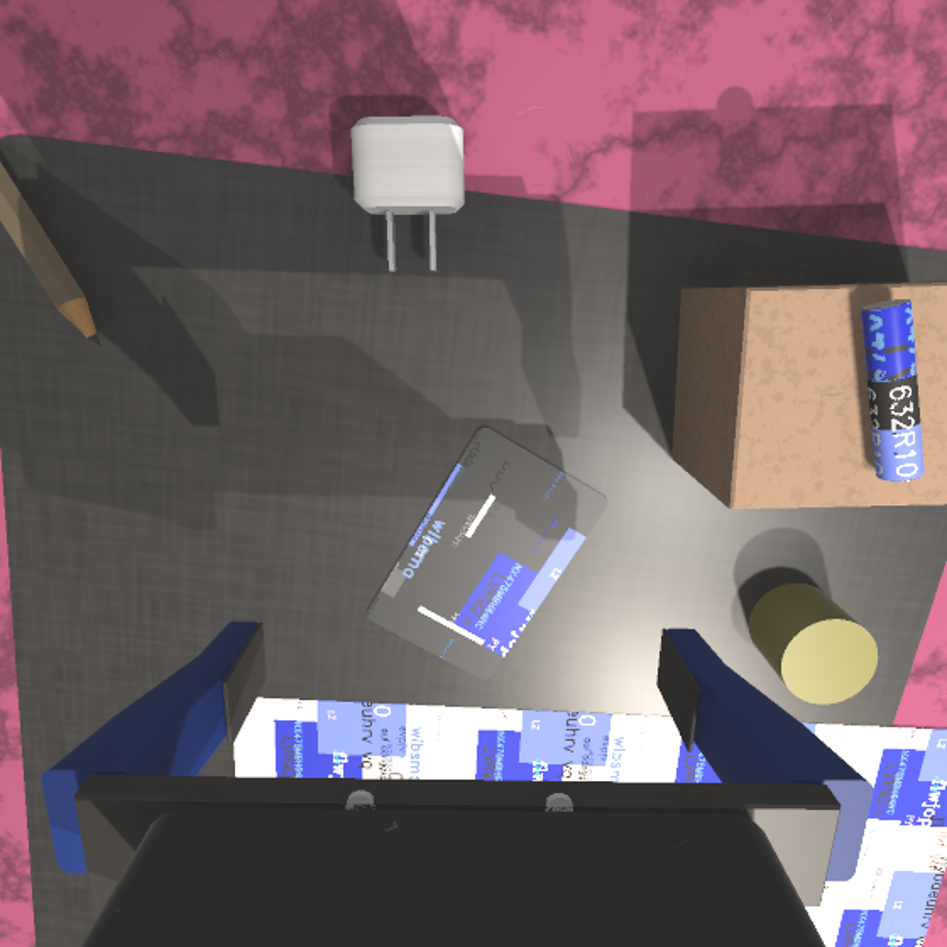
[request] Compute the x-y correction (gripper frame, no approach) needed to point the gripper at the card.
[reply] Right 0.8 cm and up 0.1 cm.
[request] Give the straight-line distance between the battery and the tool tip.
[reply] Around 12.6 cm.
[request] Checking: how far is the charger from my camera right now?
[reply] Around 18.7 cm.
